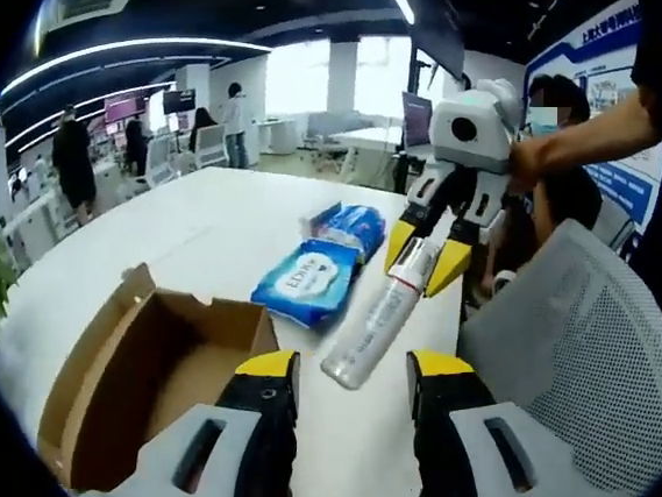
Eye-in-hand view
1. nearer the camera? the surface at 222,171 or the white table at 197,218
white table at 197,218
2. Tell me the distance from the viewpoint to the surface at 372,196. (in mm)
747
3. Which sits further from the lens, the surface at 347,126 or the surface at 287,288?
surface at 347,126
